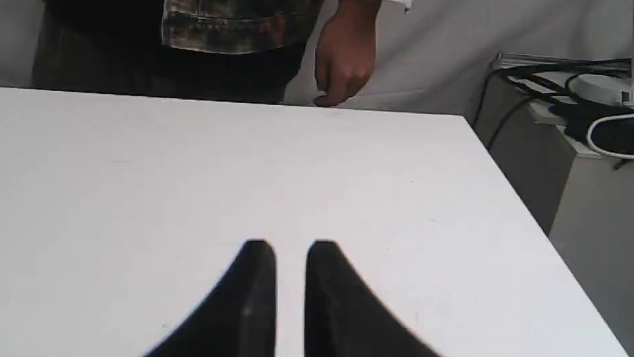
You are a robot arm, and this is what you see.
<question>Which is closer to the camera if you compare point (551, 36) and point (84, 252)? Use a full sentence.</question>
<answer>Between point (551, 36) and point (84, 252), the one that comes first in depth is point (84, 252).</answer>
<question>Distance from point (551, 36) to point (375, 326) in centimetres? Use a full sentence.</question>
<answer>In the real scene, point (375, 326) and point (551, 36) are separated by 110.7cm, point to point.</answer>
<question>camera distance: point (569, 108) less than point (523, 52)? Write 1 for yes and 0 for no.</question>
<answer>1</answer>
<question>how far is point (523, 52) from point (569, 108) in real life
In centimetres, please. Use a full sentence.</question>
<answer>The segment joining point (569, 108) and point (523, 52) has a length of 23.6cm.</answer>
<question>Compute the depth of point (206, 86) in camera coordinates. In centimetres, please. Use a full sentence.</question>
<answer>The z-distance from the camera to point (206, 86) is 79.7cm.</answer>
<question>Identify whichever of point (124, 128) and point (375, 326) lies farther from the camera. Use a full sentence.</question>
<answer>When point (124, 128) and point (375, 326) are compared by camera distance, the farther is point (124, 128).</answer>
